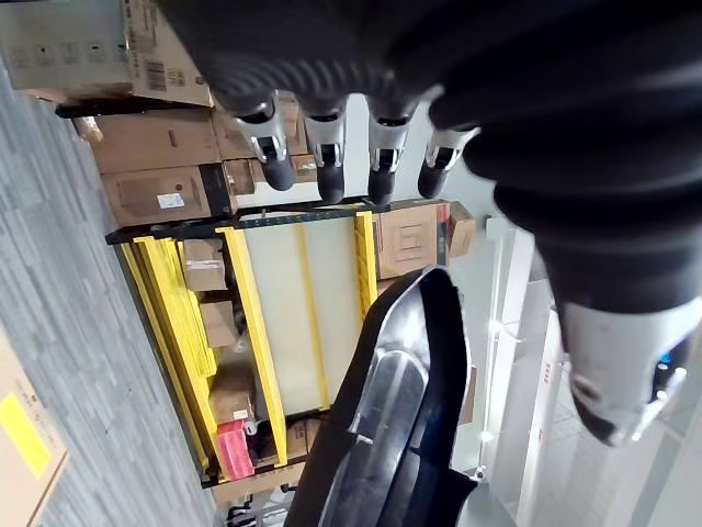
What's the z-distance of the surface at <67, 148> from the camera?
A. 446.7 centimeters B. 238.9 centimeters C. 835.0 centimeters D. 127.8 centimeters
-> D
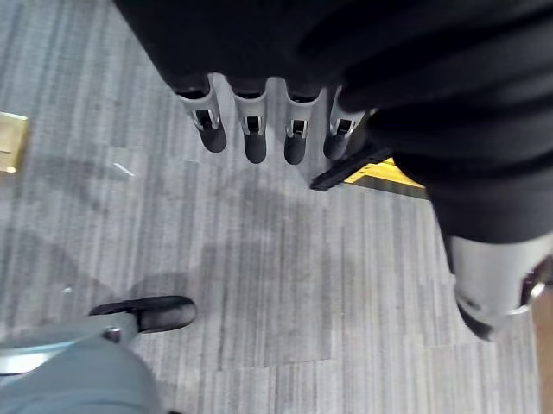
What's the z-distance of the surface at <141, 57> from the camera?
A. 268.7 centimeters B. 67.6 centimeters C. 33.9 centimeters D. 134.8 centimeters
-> B
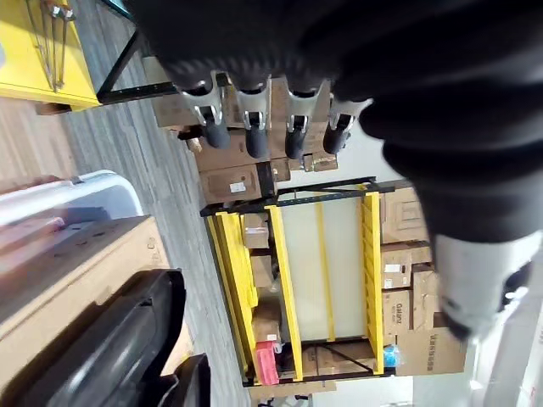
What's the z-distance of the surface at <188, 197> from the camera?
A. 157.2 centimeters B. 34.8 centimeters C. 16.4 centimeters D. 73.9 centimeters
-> A
